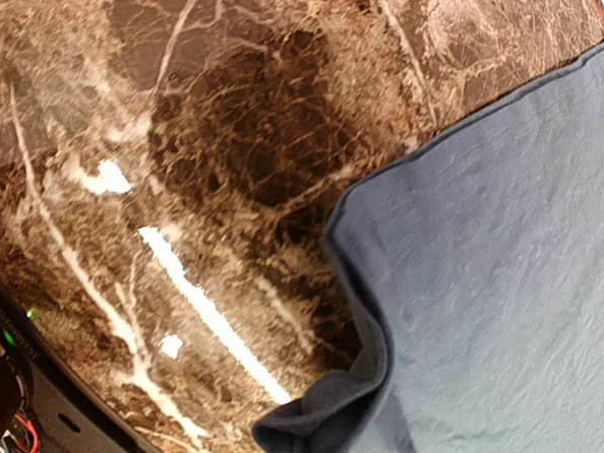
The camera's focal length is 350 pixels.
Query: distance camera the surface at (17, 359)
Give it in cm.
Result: 11.9 cm
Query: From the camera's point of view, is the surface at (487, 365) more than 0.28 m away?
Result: no
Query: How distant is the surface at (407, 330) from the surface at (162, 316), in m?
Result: 0.114 m
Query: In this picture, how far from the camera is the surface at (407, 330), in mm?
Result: 159 mm
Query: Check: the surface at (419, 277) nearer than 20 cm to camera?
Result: yes
